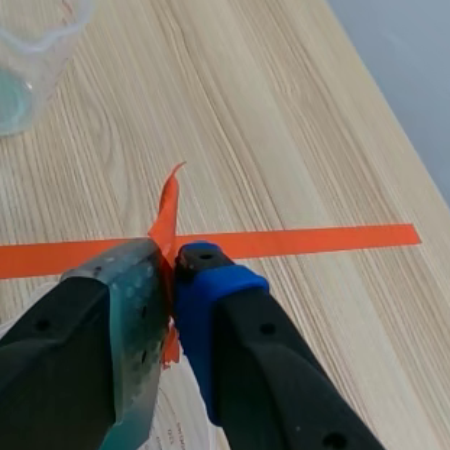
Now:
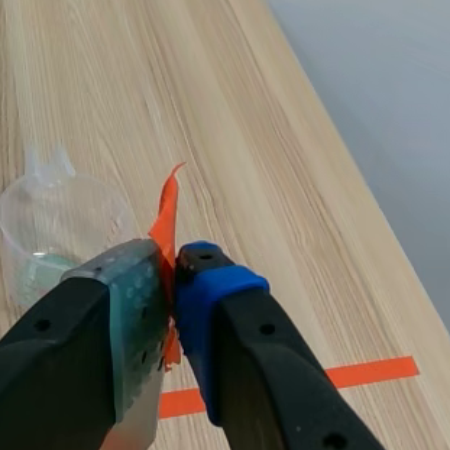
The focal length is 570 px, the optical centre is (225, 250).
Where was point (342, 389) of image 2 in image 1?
[341, 252]
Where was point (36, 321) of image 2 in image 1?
on the gripper
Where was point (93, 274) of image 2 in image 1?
on the gripper
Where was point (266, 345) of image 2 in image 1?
on the gripper
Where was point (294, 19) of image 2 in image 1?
out of view
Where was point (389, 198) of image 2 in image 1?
hidden
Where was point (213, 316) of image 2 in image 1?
on the gripper
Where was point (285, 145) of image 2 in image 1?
out of view
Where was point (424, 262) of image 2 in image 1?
hidden
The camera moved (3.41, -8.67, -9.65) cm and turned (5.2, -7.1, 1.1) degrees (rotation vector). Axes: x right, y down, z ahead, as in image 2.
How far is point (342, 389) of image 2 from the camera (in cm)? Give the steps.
Same point in image 1: (341, 252)
Lens distortion: small
With the camera's turn undone = (341, 252) rotated by (-5.2, 7.1, -1.1) degrees = (418, 302)
Disparity in y = 302 - 389 = -87 px
Pixels from centre = 302 - 250 = 52 px
Depth = (focal length * move down - pixels from centre * move ahead) / disparity = (570 * (-8.67) - 52 * (-9.65)) / (-87) = (-4941.9 - (-501.8)) / (-87) = -4440.1 / (-87) = 51.0 cm
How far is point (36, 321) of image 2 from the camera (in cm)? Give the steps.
Same point in image 1: it moves with the camera, so can't triangulate
Depth by eye ~ 9.0 cm
